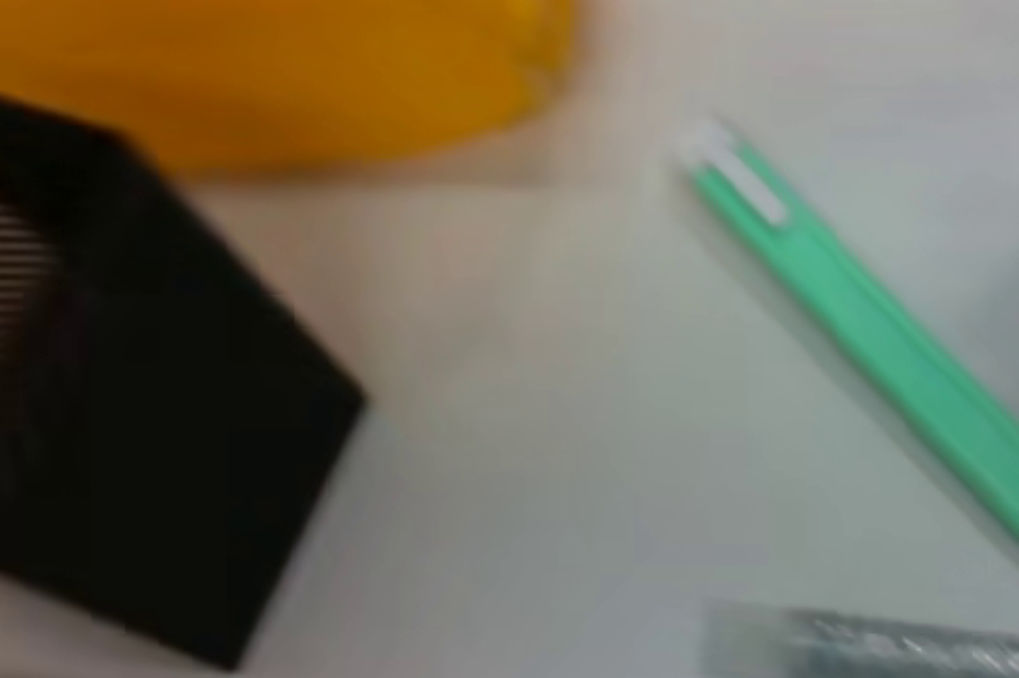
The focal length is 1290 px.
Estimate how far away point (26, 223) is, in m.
0.219
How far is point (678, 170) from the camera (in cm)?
31.4
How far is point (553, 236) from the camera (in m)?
0.313
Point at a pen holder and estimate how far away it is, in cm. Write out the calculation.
Location: (155, 422)
Edge pixels: (16, 577), (179, 202)
Apparent size = sqrt((179 - 16)**2 + (577 - 202)**2) = 409 px
Real size ~ 6.8 cm
Distance from the camera = focal length * real size / apparent size = 1290 * 6.8 / 409 = 21.4 cm
